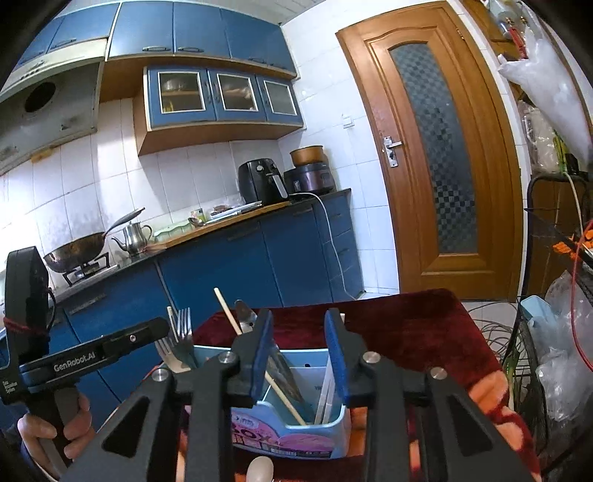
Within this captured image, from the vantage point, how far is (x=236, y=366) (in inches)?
2.95

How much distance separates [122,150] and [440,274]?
6.484 ft

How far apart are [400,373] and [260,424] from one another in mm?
147

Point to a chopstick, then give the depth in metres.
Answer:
(230, 315), 0.215 metres

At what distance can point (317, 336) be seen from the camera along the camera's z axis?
0.379 m

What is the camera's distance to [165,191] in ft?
3.571

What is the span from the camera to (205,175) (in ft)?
4.138

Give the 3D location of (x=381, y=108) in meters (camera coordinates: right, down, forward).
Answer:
(0.479, -0.845, 1.022)

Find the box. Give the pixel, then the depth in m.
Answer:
[293, 434], 0.148 m

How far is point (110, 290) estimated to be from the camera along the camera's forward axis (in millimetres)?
523

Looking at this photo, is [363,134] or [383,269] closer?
[363,134]

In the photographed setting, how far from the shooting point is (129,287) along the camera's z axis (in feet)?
1.890

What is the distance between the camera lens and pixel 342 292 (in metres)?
1.451

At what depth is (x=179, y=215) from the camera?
45.58 inches

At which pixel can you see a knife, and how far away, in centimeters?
(284,375), 19.4 centimeters

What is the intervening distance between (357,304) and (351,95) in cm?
136.7

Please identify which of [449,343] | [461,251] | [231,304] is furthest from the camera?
[461,251]

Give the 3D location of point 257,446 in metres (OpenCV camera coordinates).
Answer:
(-0.041, 0.196, 0.173)

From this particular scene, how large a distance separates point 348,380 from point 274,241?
3.183 feet

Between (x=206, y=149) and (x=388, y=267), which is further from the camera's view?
(x=388, y=267)

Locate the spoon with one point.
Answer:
(261, 469)
